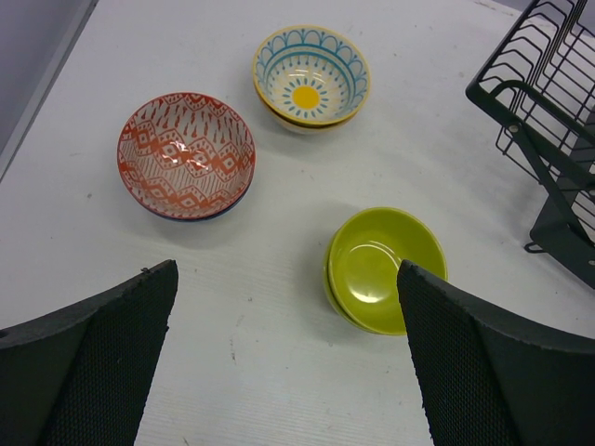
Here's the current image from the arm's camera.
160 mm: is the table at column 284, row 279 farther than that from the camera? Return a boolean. true
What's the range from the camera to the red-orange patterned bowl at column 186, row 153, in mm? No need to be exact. 366 mm
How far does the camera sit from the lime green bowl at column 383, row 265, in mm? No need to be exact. 370 mm
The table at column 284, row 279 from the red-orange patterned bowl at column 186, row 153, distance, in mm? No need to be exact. 162 mm
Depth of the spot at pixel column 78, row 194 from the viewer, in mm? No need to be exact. 364 mm
